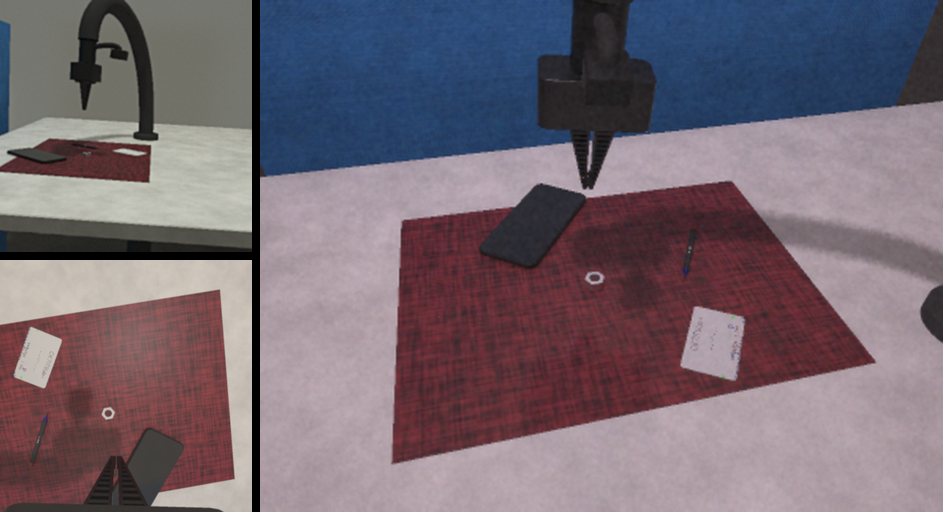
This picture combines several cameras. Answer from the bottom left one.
1. From where this photo was taken, how far away is the card at (37,357)? No need to be exact.
about 235 millimeters
2. How far from the camera would you say the pen at (38,441) is? No need to be exact.
about 244 millimeters
3. Camera distance of the phone at (151,463)? No need to be exact.
about 269 millimeters
4. What's the camera's distance to the nut at (108,416)? No need to be exact.
about 252 millimeters
5. What distance is pixel (187,393) from the camera at? No need to be exact.
about 270 millimeters
6. How far back from the lens is pixel (35,360)? No need to be exact.
about 236 millimeters
